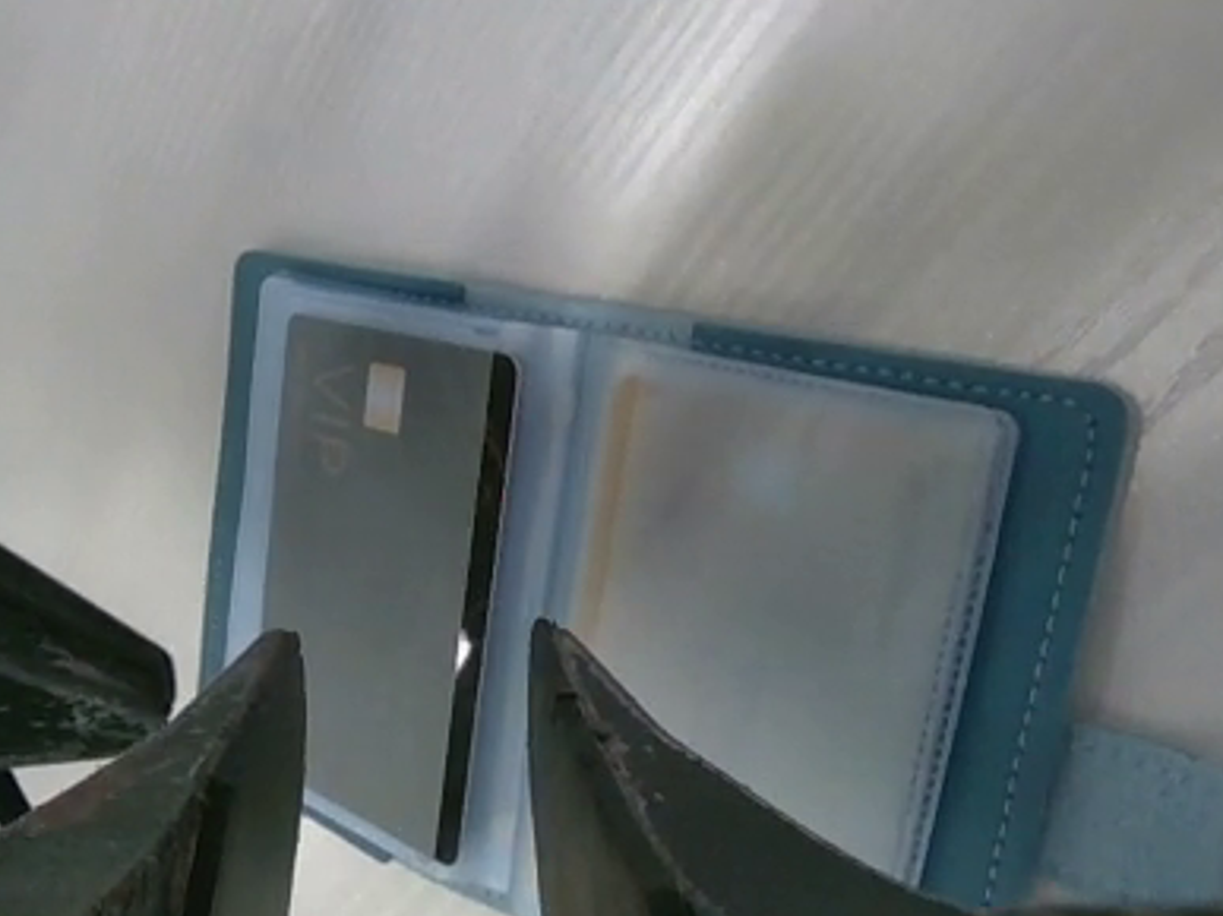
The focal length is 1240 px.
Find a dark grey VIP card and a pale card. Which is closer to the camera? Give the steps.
Dark grey VIP card: at (371, 573), depth ~ 21.7 cm
Pale card: at (782, 589), depth ~ 16.9 cm
Comparison: 16.9 < 21.7
Closer to the camera: pale card
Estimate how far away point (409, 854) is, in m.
0.216
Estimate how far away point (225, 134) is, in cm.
24.5
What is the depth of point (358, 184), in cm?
22.2
